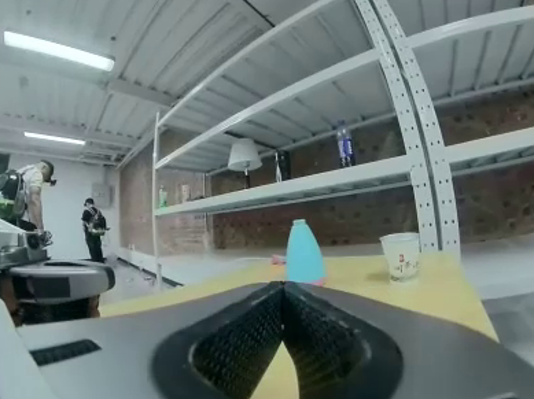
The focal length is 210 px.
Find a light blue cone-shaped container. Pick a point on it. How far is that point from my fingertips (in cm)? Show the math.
Where the fingertips would meet: pixel (271, 277), depth ≈ 10.7 cm
Light blue cone-shaped container: pixel (305, 251), depth ≈ 40.5 cm
Ahead = object depth − fingertip depth = 40.5 − 10.7 = 29.8 cm
Right of the fingertips ≈ 4.9 cm
Down from the fingertips ≈ 9.1 cm
Total distance = √(ahead² + right² + down²) = √(29.8² + 4.9² + 9.1²) = 31.5 cm
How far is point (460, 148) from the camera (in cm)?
50.3
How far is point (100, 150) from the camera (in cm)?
398.1
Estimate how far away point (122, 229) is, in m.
4.468
